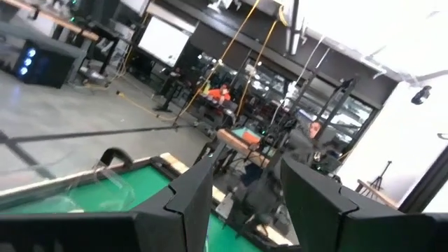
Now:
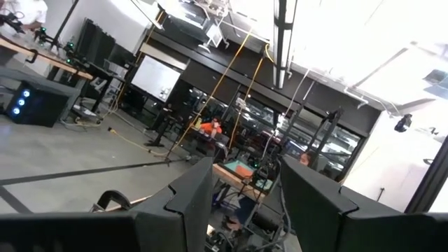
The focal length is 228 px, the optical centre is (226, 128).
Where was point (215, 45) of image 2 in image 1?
[226, 6]
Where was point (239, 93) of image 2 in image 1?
[249, 59]
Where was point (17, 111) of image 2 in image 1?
[24, 71]
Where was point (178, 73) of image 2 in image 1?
[187, 36]
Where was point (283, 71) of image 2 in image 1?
[297, 36]
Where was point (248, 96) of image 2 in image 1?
[259, 63]
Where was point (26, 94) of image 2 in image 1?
[32, 53]
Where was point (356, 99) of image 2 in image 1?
[373, 69]
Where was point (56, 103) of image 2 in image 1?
[62, 64]
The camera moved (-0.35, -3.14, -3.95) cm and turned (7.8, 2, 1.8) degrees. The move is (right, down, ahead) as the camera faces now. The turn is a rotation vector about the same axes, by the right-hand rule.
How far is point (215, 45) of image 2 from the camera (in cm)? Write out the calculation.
Match in image 1: (226, 6)
Lens distortion: small
With the camera's turn undone = (226, 6) rotated by (-7.8, -2, -1.8) degrees = (215, 44)
Shift in y = 44 - 45 = -1 px, too small to triangulate
Estimated depth ~ 496.3 cm
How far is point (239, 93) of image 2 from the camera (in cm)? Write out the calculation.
Match in image 1: (249, 59)
Lens distortion: small
With the camera's turn undone = (249, 59) rotated by (-7.8, -2, -1.8) degrees = (239, 91)
Shift in y = 91 - 93 = -2 px, too small to triangulate
Estimated depth ~ 500.3 cm
